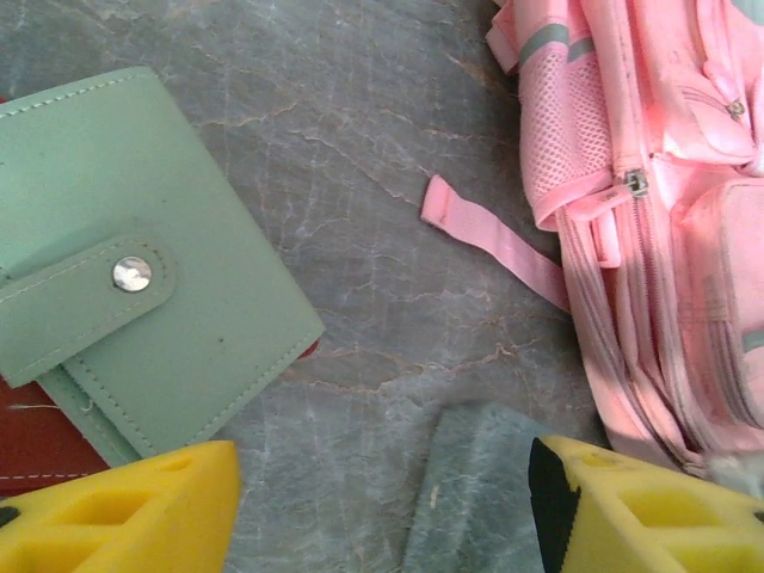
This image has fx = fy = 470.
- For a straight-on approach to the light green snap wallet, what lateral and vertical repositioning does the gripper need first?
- Depth aside, aligning with the light green snap wallet needs a move of 2.7 inches to the left and 0.8 inches up.
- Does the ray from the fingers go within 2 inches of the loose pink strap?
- no
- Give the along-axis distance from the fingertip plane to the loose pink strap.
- Along where the gripper points, the separation between its tips and the loose pink strap is 6.9 inches.
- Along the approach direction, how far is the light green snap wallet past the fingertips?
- The fingertips would draw level with the light green snap wallet after a forward move of 1.8 inches.
